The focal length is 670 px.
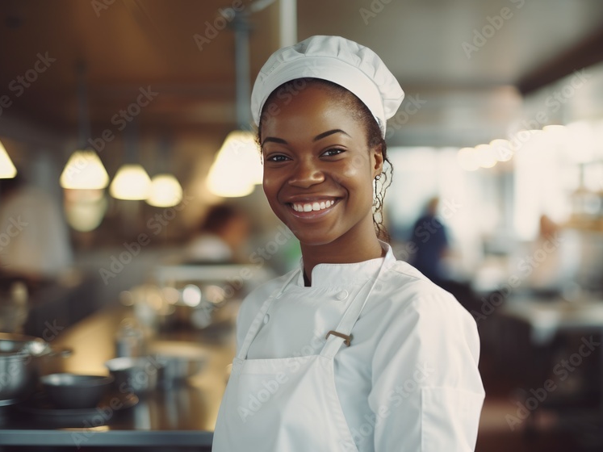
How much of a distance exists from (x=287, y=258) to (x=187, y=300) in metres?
4.03

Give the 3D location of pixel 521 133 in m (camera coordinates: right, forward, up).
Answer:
(3.11, 9.44, 1.31)

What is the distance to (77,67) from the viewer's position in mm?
4949

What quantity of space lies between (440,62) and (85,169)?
9.23 feet

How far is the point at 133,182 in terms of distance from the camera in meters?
4.98

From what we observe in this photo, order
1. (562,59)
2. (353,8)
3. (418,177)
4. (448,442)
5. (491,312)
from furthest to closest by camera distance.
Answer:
(418,177) > (491,312) > (562,59) > (353,8) > (448,442)

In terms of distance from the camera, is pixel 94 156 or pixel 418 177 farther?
pixel 418 177

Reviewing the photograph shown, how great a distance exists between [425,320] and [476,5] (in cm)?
293

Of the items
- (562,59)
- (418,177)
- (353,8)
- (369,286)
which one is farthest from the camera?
(418,177)

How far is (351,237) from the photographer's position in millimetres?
1286

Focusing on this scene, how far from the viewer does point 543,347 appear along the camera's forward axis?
5300 mm

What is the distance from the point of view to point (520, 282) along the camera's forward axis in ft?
25.2

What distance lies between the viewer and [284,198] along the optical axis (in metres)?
1.25

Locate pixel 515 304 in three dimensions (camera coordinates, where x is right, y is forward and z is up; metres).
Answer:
(1.71, 5.33, -0.63)

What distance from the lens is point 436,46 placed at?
463cm

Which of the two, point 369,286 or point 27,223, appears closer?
point 369,286

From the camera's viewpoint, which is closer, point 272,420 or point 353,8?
point 272,420

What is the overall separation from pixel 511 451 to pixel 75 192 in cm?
689

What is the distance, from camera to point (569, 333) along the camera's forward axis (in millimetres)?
5691

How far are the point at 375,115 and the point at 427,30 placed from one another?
313 centimetres

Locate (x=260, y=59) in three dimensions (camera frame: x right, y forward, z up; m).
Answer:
(-0.29, 4.74, 1.17)

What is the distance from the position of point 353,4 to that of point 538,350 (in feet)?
11.1

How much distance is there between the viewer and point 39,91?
5.95 meters
